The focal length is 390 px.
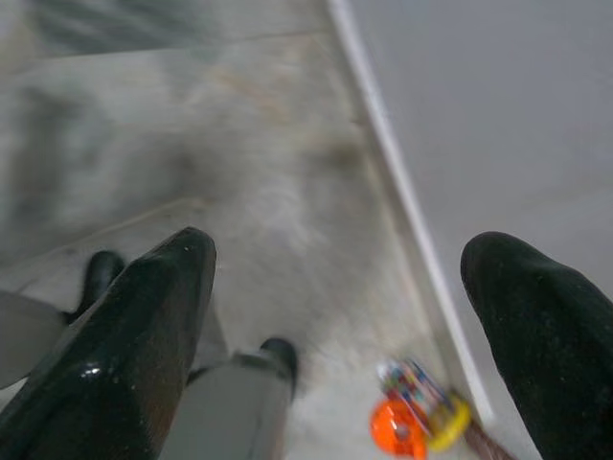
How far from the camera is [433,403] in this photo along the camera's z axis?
1.945ft

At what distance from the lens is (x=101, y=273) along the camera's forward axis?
59.8 cm

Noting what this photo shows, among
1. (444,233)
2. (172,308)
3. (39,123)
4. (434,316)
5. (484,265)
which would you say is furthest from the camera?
(39,123)

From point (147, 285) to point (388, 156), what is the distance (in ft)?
1.72

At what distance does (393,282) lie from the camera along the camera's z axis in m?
0.62

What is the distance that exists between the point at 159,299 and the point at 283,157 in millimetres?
593

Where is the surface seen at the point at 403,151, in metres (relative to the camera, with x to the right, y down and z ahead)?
(0.135, -0.102, 0.520)

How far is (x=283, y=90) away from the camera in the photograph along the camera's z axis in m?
0.66

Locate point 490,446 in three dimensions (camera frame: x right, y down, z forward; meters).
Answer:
(0.238, 0.278, 0.486)

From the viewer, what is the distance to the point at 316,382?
0.61 meters

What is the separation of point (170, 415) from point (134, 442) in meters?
0.01

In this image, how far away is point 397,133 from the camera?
1.716 feet

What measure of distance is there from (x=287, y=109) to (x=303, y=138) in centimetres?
5.7

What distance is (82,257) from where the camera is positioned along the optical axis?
0.63m

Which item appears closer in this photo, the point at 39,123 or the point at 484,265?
the point at 484,265

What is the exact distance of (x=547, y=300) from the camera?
0.224 feet

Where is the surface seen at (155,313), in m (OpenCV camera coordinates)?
(-0.025, 0.014, 0.064)

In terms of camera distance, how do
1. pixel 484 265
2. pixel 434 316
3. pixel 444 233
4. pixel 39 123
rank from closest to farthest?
pixel 484 265
pixel 444 233
pixel 434 316
pixel 39 123

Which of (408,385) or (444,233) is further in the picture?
(408,385)

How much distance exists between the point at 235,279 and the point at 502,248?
22.28 inches

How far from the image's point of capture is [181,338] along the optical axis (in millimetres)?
77

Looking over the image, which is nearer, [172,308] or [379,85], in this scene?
[172,308]

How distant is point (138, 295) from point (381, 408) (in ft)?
2.01
